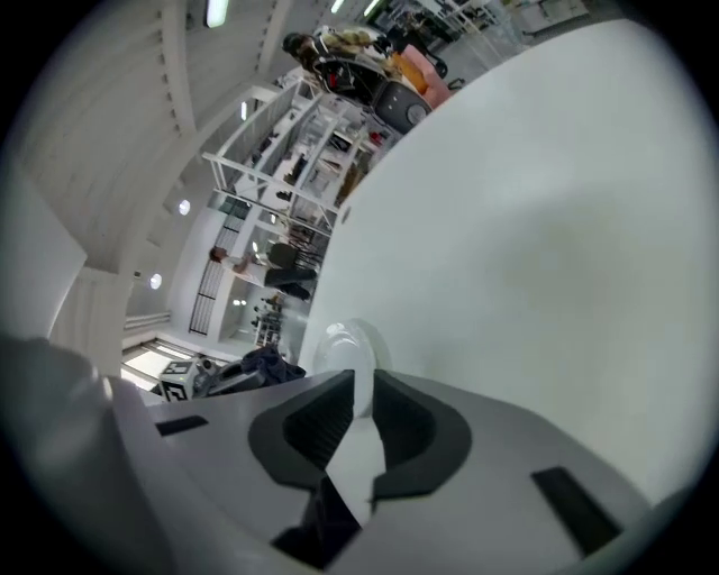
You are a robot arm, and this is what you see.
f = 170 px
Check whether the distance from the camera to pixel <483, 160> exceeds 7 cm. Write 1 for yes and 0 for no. 1
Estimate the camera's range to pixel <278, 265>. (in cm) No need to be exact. 252 cm.
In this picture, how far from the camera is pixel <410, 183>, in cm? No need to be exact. Looks like 23 cm.
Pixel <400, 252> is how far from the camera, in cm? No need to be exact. Around 21 cm.
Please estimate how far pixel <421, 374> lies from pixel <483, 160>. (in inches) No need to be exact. 9 in
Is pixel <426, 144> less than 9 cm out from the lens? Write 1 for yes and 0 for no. 0
